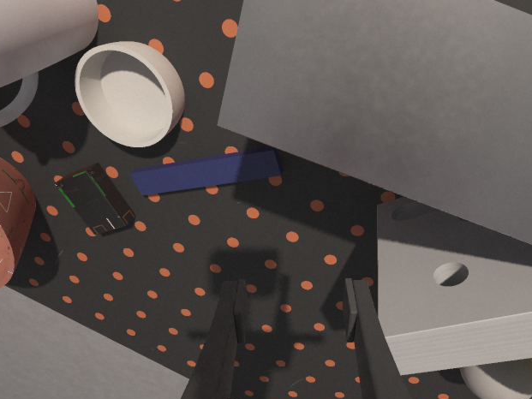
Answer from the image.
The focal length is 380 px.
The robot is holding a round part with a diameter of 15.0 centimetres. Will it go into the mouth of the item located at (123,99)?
Nope.
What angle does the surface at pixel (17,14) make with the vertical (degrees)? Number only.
3
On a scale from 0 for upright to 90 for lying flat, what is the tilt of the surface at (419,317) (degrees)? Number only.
0
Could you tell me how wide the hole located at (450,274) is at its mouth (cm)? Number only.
2.0
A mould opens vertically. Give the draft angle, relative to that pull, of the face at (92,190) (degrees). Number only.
89
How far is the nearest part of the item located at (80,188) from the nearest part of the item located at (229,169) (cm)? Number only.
2.8
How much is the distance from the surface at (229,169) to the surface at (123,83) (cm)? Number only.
10.7
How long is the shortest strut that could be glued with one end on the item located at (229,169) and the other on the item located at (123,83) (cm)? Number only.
2.7
